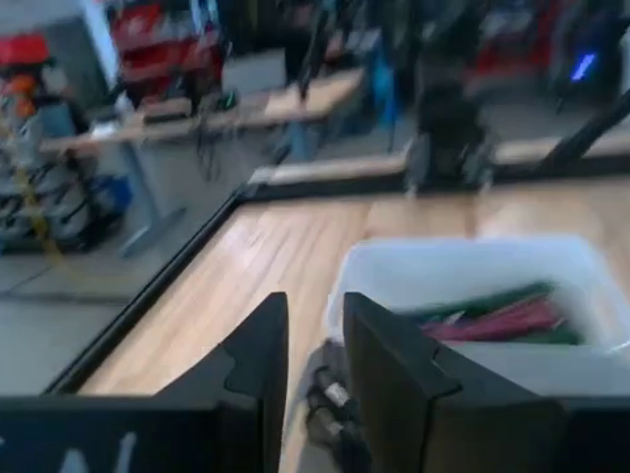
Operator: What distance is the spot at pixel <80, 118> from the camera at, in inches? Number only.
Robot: 90.9
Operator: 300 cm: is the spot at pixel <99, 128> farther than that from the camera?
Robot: Nope.
